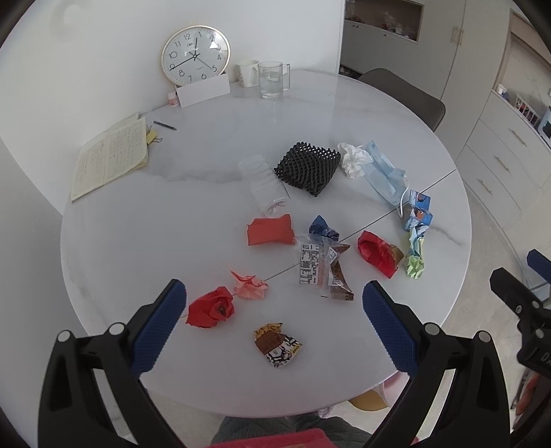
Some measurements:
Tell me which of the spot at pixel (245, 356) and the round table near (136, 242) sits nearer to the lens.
The spot at pixel (245, 356) is nearer the lens.
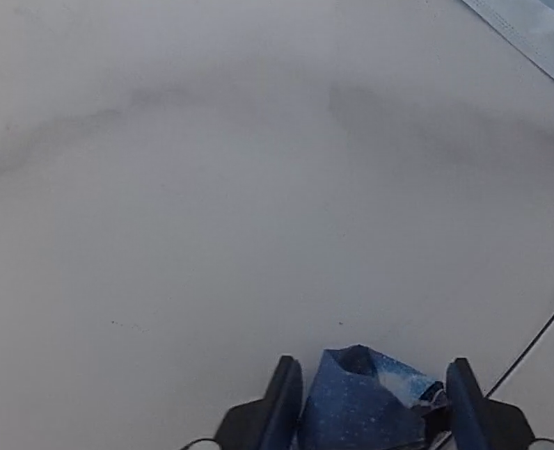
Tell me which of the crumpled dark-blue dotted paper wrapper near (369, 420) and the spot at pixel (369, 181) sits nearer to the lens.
The crumpled dark-blue dotted paper wrapper near (369, 420) is nearer the lens.
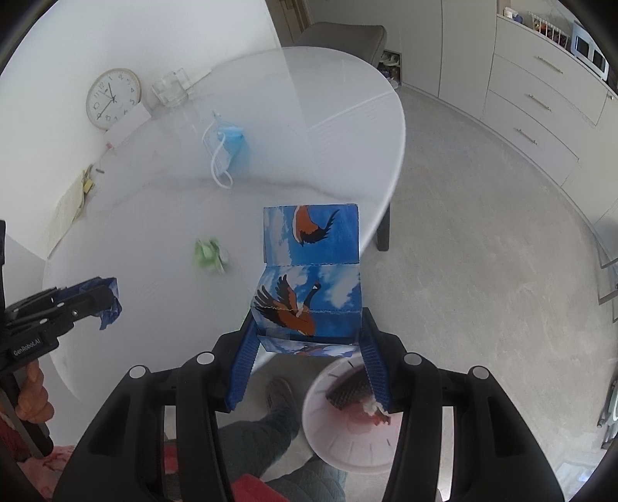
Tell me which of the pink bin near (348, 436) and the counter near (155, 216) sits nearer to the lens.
The counter is nearer the lens.
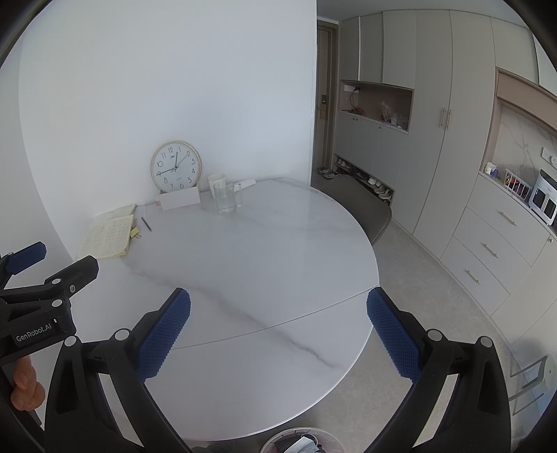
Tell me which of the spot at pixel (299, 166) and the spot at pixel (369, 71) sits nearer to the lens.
The spot at pixel (299, 166) is nearer the lens.
